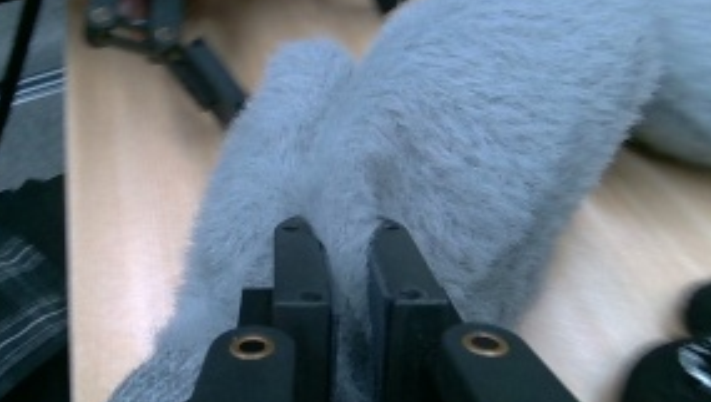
[request] Farther one, the point at (437,245) or the point at (677,183)?
[reply] point at (677,183)
[request] Farther one, the point at (542,21) or the point at (113,345)?
[reply] point at (113,345)
[request] Camera distance of the point at (475,310) (meters)? A rough figure will do. Number only.
[reply] 0.11
